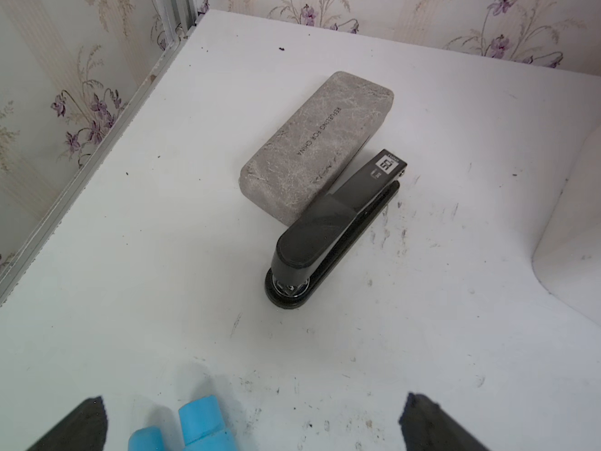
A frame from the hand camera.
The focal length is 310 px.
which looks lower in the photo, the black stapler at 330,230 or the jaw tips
the jaw tips
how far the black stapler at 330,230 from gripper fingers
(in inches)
~5.2 inches
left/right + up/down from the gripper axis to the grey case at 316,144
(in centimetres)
right 5.2 centimetres / up 3.7 centimetres
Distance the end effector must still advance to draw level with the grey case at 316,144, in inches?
~8.2 inches
